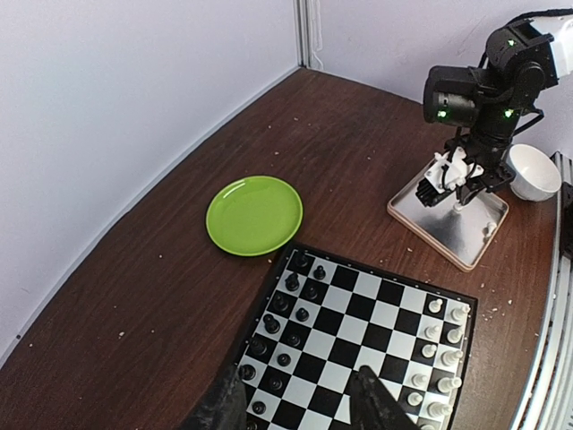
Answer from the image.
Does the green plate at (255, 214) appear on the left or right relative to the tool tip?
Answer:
left
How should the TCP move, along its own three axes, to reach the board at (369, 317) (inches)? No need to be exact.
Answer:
4 in to the right, then 7 in down, then 8 in forward
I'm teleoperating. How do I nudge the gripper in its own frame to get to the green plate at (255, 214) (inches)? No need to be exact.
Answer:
3 in to the left, then 4 in down, then 15 in forward
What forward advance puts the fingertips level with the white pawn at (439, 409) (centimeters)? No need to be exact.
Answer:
roughly 10 cm
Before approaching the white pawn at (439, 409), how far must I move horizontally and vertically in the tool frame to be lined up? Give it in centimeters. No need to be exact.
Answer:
17 cm to the right, then 22 cm down
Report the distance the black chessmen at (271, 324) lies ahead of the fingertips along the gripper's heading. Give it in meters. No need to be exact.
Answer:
roughly 0.21 m
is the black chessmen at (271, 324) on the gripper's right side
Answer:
no
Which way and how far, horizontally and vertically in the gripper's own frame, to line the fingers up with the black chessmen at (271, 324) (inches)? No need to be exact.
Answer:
1 in to the left, then 7 in down
